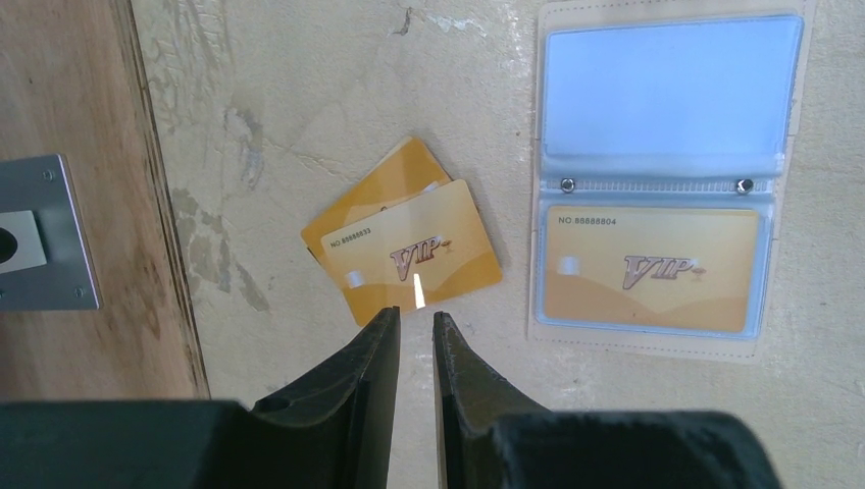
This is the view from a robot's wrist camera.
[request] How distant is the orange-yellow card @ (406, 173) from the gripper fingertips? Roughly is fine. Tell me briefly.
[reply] I'd put it at 9 cm.
